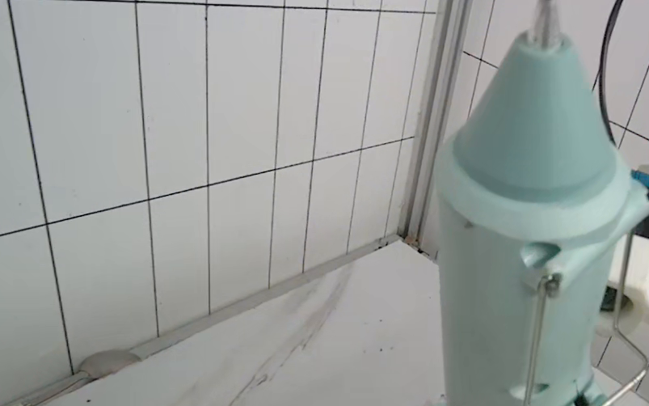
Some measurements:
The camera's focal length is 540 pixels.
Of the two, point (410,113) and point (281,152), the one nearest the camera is point (281,152).
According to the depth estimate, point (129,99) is 502 millimetres from the camera.
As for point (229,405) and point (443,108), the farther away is point (443,108).
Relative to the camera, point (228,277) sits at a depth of 651 millimetres.
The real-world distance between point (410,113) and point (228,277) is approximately 311 millimetres.
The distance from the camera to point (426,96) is 748 millimetres.
